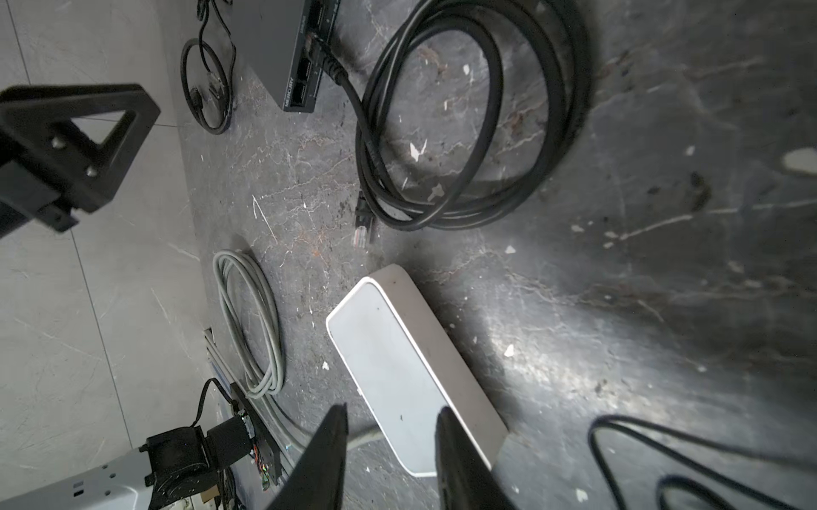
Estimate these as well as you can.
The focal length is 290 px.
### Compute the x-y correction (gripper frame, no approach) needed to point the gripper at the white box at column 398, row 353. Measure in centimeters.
0.5 cm right, 2.5 cm down

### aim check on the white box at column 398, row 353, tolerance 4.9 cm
yes

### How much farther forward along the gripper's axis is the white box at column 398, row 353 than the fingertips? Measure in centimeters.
5.3 cm

